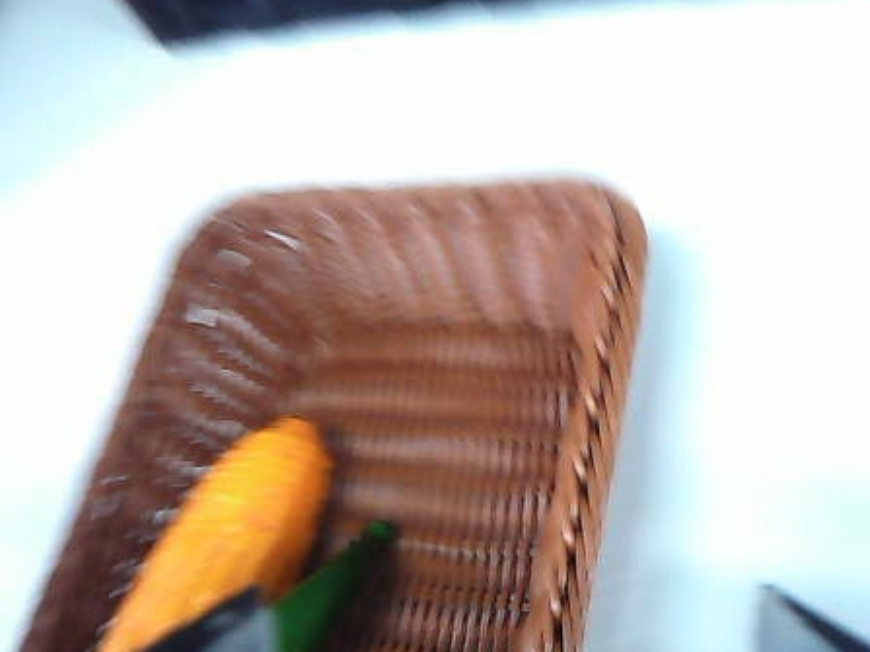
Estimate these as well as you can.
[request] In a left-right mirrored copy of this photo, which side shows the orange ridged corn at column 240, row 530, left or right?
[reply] Right
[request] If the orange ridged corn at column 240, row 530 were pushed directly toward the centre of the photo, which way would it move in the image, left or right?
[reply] Right
